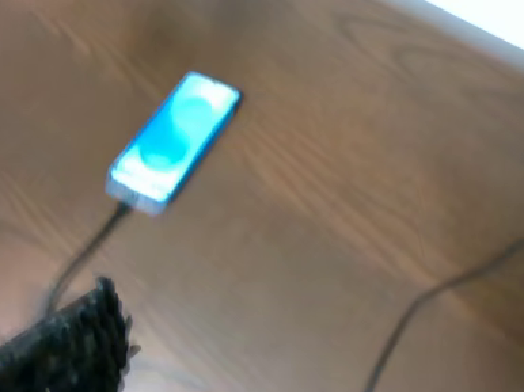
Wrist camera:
- Can you estimate how long the phone at (155, 163) is? Roughly is fine.
- 172 millimeters
- Estimate the camera's range to the phone at (155, 163). Roughly is fine.
- 473 millimeters
